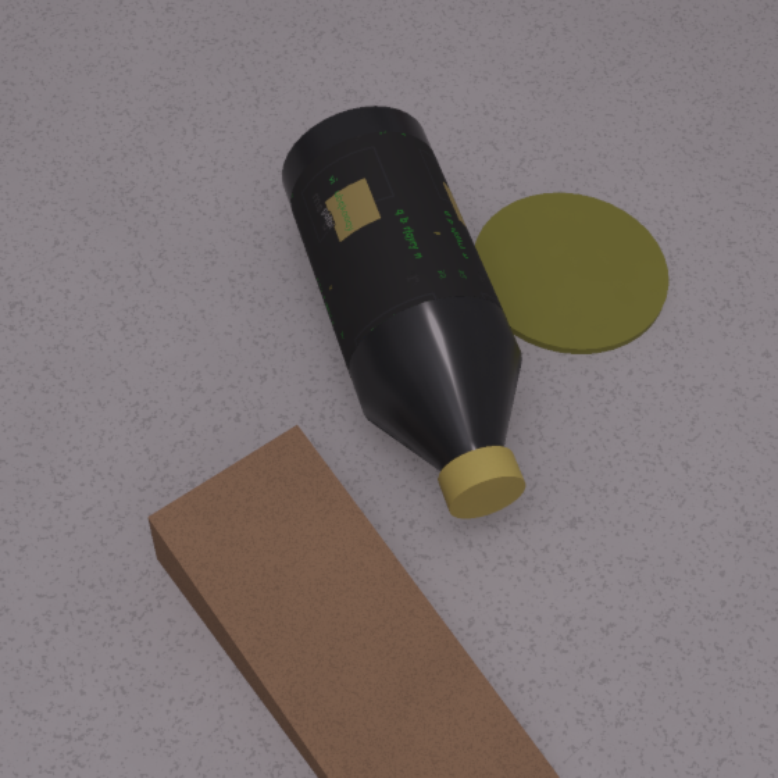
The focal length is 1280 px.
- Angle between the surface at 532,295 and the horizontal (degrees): 0
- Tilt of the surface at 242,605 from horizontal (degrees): 10
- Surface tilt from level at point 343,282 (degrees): 57
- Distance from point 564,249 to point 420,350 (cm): 13.4
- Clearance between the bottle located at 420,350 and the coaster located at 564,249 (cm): 1.6
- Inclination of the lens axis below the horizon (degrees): 57
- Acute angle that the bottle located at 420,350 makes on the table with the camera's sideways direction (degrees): 73
